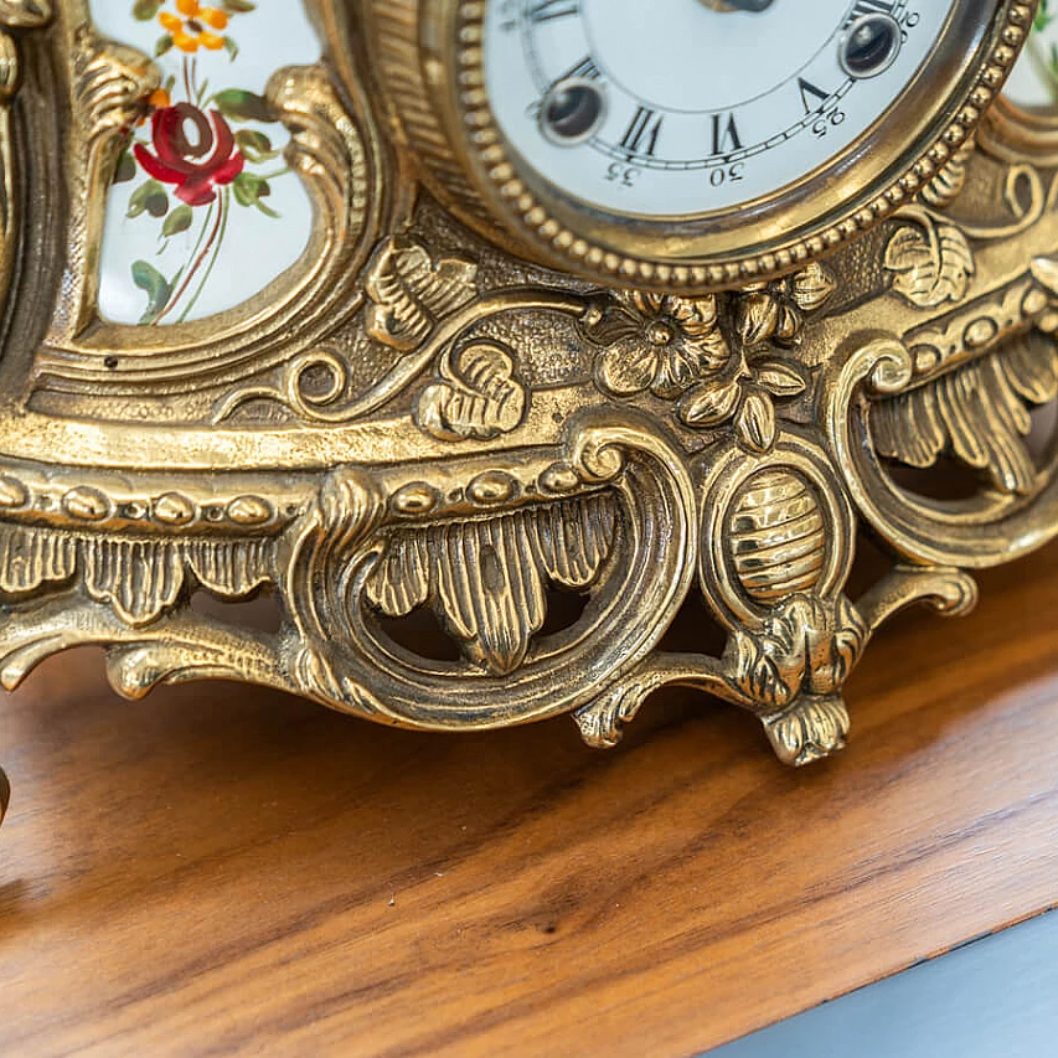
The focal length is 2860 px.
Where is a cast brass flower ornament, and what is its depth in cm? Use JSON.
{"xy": [659, 344], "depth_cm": 50.1}
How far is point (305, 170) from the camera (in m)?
0.47
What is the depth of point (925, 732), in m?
0.54
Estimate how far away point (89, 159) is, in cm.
46.8
